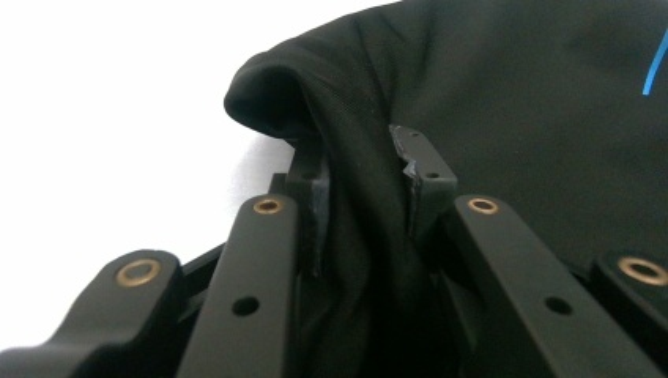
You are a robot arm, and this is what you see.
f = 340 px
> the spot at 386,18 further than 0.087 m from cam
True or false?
true
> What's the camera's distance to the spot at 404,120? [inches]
4.9 in
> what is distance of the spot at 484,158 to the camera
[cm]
12.7 cm
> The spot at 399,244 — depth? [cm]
7.7 cm
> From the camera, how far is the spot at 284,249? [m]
0.062 m
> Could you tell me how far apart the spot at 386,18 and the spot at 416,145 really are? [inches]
2.6 in
